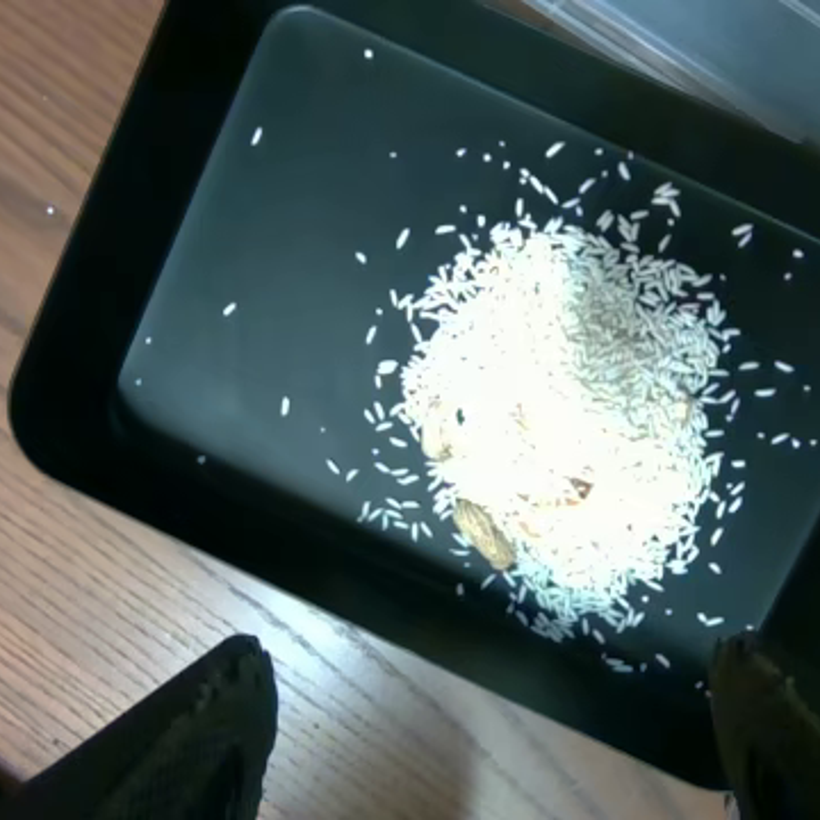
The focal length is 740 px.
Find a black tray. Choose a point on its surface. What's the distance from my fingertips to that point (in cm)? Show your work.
Where the fingertips would meet: at (479, 673), depth ≈ 9.5 cm
Black tray: at (149, 422), depth ≈ 27.0 cm
Forward = object depth - fingertip depth = 27.0 - 9.5 = 17.5 cm
Right of the fingertips ≈ -12.2 cm
Down from the fingertips ≈ -3.0 cm
Straight-line distance = √(forward² + right² + down²) = √(17.5² + (-12.2)² + (-3.0)²) = 21.5 cm
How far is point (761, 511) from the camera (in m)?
0.26
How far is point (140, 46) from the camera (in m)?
0.26
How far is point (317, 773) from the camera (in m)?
0.28
